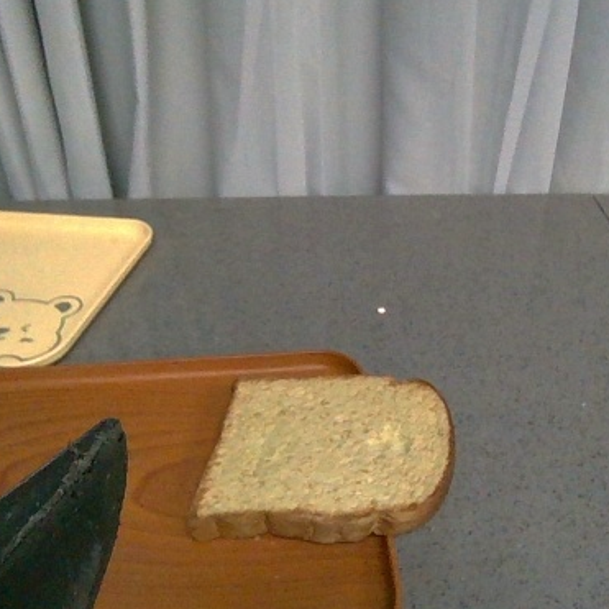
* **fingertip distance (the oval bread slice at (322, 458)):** 278 millimetres
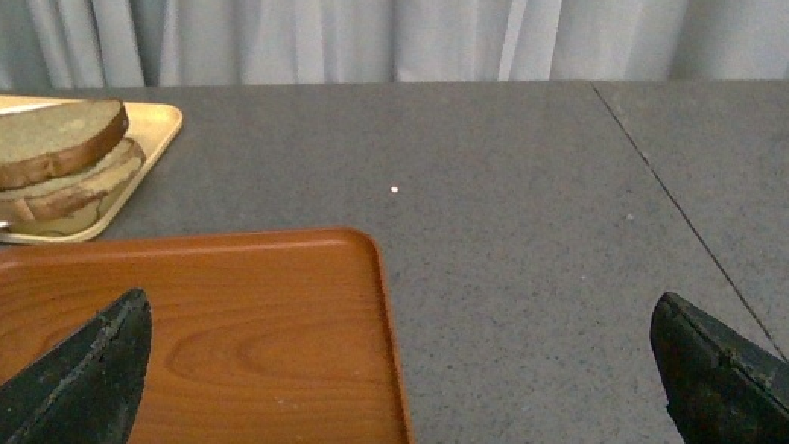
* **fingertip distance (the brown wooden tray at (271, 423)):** 277 millimetres
